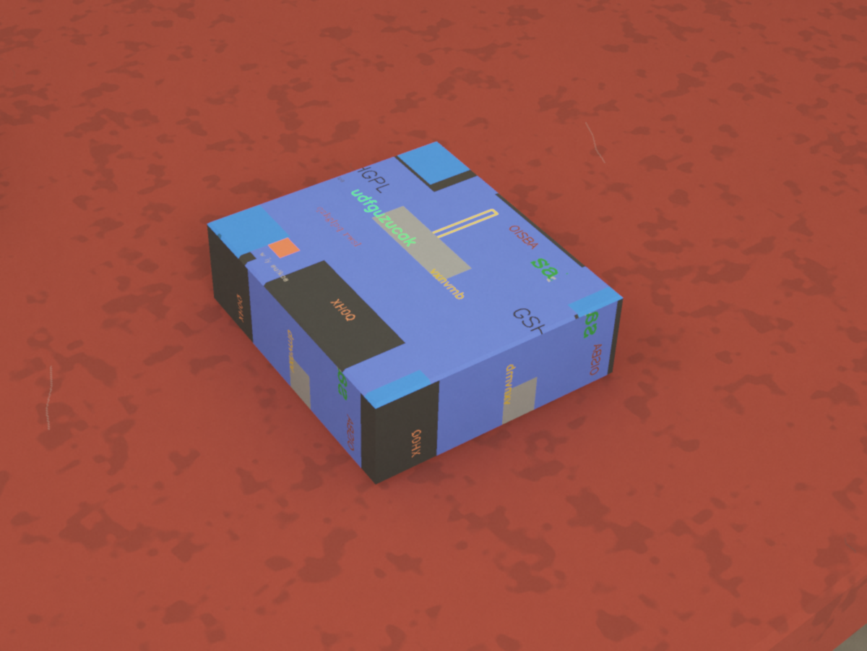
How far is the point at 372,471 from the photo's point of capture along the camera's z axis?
34.7 centimetres

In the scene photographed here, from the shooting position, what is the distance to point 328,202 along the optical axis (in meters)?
0.390

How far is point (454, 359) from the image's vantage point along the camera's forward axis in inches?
13.52

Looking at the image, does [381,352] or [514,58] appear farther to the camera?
[514,58]

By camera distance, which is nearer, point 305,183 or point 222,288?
point 222,288

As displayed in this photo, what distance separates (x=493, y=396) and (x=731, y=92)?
0.620 feet

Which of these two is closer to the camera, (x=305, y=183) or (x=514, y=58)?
(x=305, y=183)

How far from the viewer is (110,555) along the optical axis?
0.330m

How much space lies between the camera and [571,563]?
33.2 cm

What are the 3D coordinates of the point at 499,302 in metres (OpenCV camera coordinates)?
(0.017, -0.006, 0.360)

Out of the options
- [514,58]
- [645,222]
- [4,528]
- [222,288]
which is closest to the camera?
[4,528]

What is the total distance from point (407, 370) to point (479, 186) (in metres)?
0.079

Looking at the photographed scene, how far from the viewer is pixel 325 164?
0.452m

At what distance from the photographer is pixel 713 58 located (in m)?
0.509

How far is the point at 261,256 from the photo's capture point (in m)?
0.372

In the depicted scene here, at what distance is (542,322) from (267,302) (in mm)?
71

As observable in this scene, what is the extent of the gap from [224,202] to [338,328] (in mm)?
101

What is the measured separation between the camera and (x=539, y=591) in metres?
0.326

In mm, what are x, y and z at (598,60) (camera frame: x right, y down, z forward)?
(58, -94, 505)

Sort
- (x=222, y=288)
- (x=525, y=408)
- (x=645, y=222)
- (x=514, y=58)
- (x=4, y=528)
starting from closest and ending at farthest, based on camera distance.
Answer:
(x=4, y=528) < (x=525, y=408) < (x=222, y=288) < (x=645, y=222) < (x=514, y=58)

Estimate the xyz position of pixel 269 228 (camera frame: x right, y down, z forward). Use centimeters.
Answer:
(-4.4, -2.6, 38.1)

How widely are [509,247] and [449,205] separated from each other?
2.4 cm

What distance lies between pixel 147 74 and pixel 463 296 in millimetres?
184
